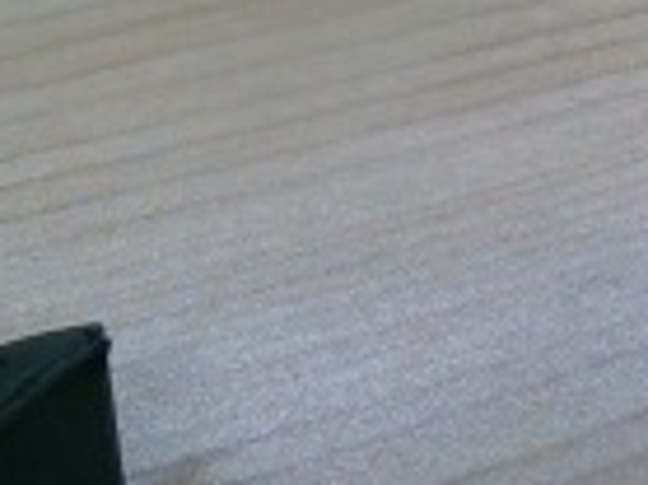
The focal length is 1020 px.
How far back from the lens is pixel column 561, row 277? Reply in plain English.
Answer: 10.9cm, roughly.
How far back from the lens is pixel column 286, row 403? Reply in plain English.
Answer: 10.6cm, roughly.
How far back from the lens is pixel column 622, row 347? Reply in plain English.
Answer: 10.4cm, roughly.
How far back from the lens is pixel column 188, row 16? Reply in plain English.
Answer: 13.5cm, roughly.
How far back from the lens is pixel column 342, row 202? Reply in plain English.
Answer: 11.8cm, roughly.
